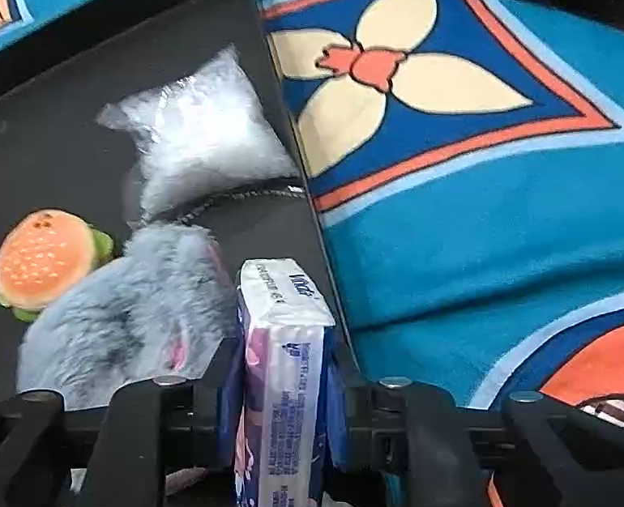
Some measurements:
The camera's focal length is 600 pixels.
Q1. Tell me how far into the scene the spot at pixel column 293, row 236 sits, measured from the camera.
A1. 24.1 cm

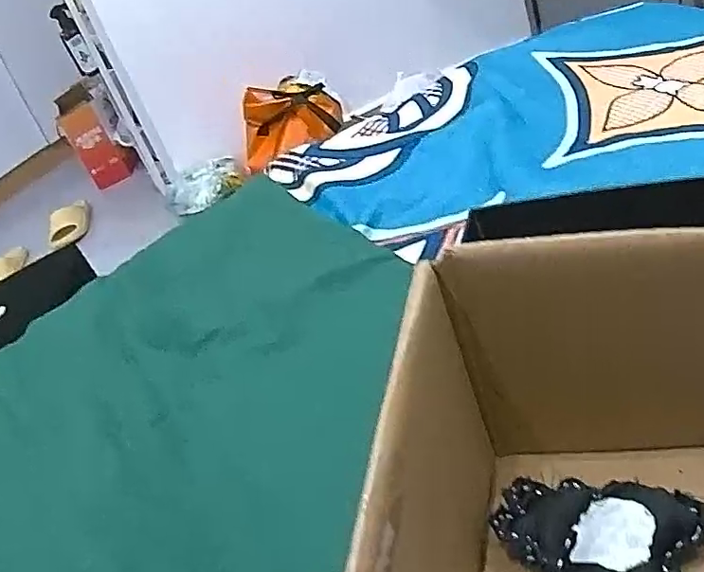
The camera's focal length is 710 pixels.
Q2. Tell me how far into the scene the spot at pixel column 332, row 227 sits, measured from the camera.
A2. 43.8 cm

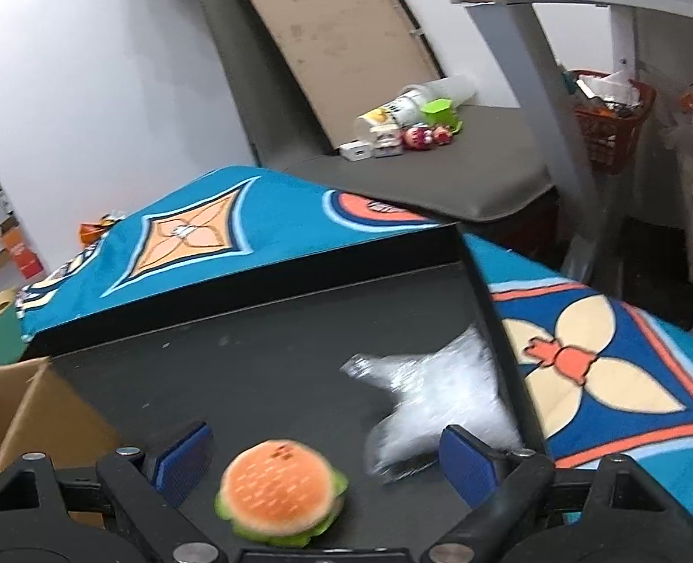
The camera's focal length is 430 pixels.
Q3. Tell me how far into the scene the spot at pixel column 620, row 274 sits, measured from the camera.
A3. 53.3 cm

